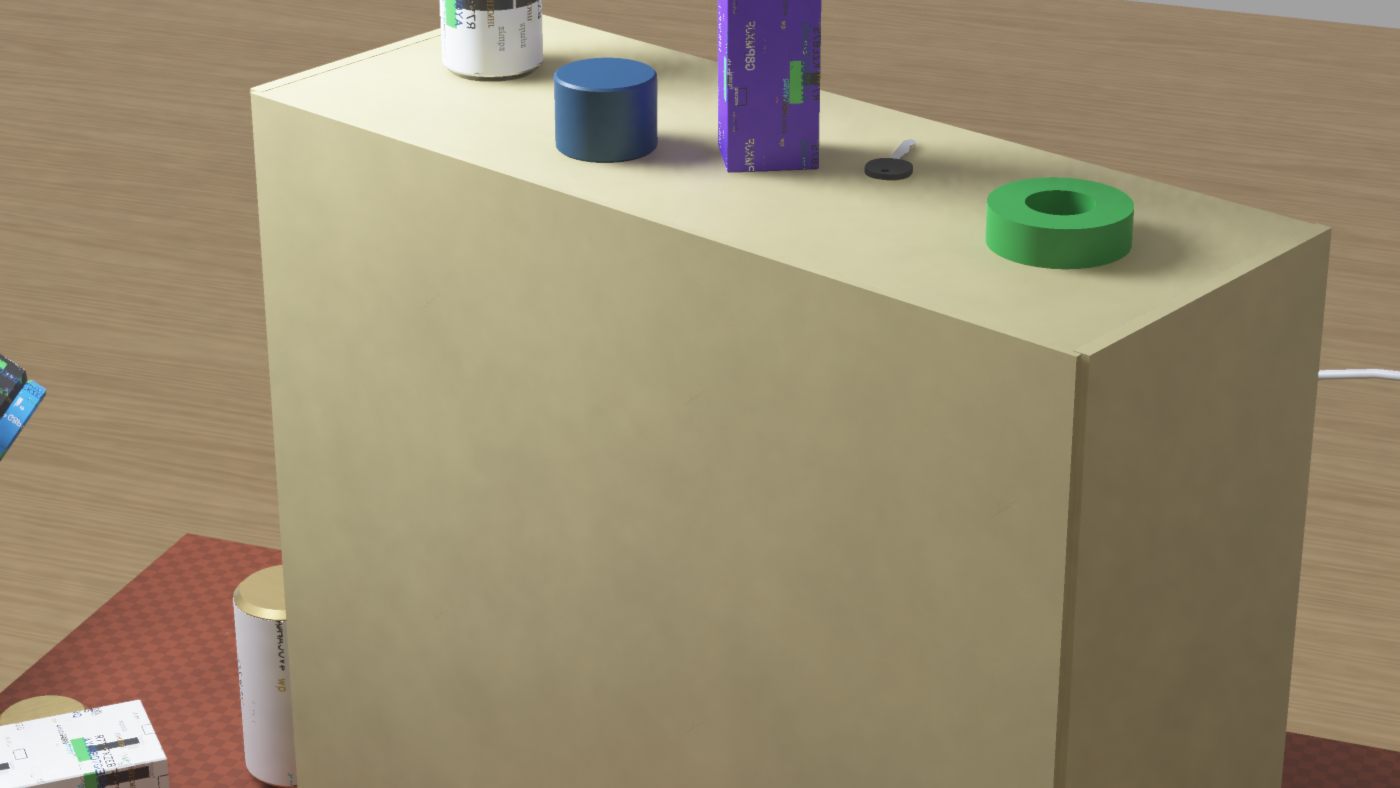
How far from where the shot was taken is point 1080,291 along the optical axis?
130.0 cm

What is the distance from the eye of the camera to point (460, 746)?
5.264 feet

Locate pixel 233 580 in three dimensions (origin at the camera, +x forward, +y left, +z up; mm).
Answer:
(2035, 317, -127)

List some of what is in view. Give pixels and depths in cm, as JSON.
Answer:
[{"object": "key", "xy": [892, 164], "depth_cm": 143.8}]

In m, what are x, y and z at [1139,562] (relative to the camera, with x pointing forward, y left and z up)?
(1.317, -0.193, -0.074)

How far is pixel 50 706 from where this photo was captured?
1.618 metres

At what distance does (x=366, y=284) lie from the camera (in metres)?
1.534

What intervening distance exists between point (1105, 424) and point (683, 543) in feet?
0.839

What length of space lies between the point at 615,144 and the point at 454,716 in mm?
343

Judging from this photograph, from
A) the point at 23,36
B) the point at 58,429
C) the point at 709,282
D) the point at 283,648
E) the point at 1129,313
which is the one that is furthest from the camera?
the point at 23,36

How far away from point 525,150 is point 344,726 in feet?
1.260

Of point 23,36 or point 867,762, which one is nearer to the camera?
point 867,762

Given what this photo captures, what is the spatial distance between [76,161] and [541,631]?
393.3 cm

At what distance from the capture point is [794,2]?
1.405 m

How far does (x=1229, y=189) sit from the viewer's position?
5147 millimetres

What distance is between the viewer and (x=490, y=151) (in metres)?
1.466

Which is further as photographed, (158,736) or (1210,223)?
(158,736)

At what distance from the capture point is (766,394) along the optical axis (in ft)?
4.477
